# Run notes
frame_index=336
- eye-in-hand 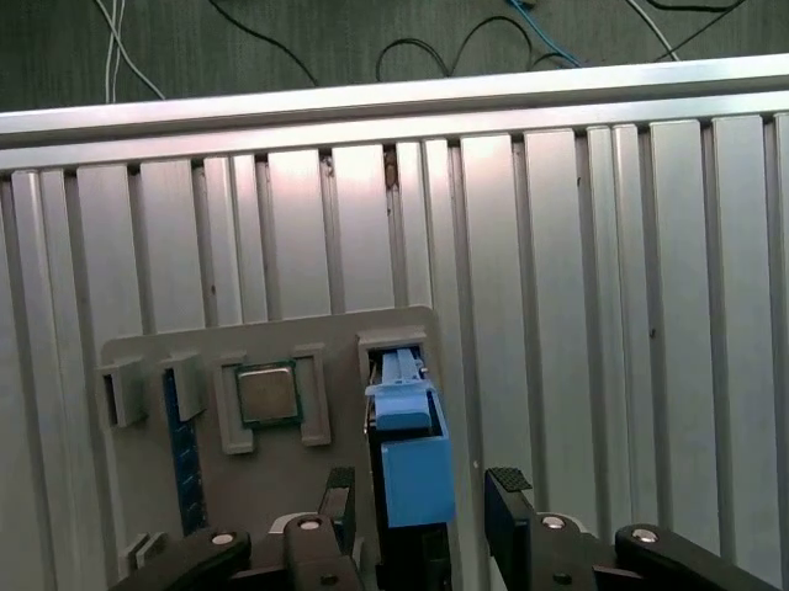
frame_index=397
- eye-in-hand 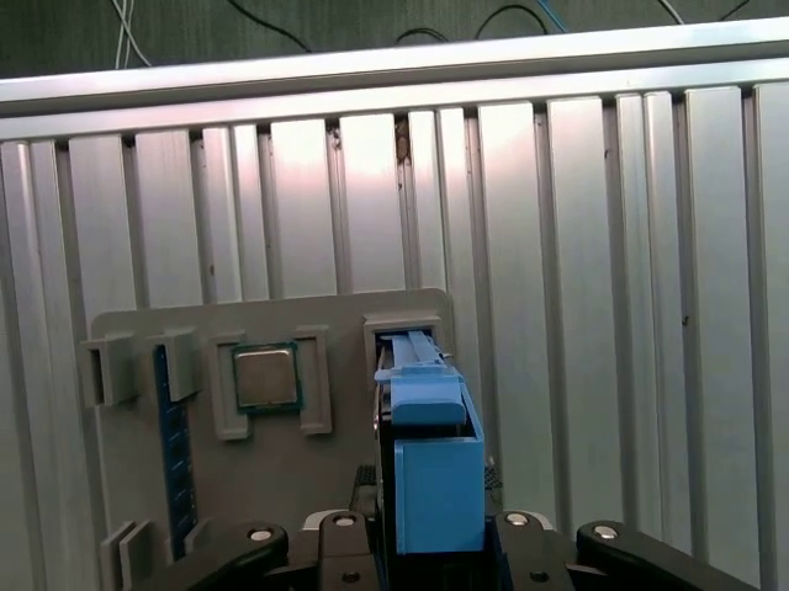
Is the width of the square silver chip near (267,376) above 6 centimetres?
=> no
